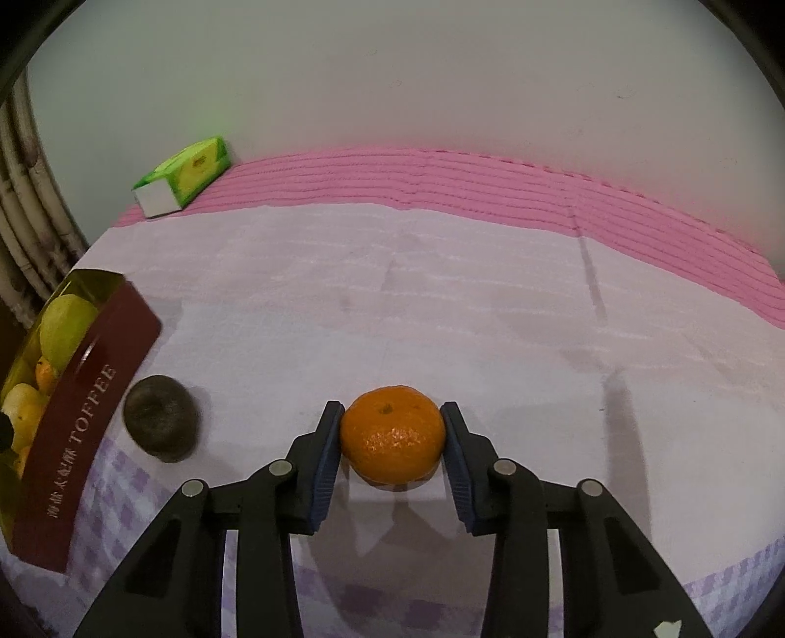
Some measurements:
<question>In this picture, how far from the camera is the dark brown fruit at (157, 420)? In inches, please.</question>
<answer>4.2 in</answer>
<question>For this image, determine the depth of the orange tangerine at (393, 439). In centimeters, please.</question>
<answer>8.8 cm</answer>
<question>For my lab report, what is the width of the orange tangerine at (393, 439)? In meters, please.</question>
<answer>0.034 m</answer>
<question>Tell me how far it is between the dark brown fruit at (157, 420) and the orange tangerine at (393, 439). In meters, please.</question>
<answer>0.112 m</answer>
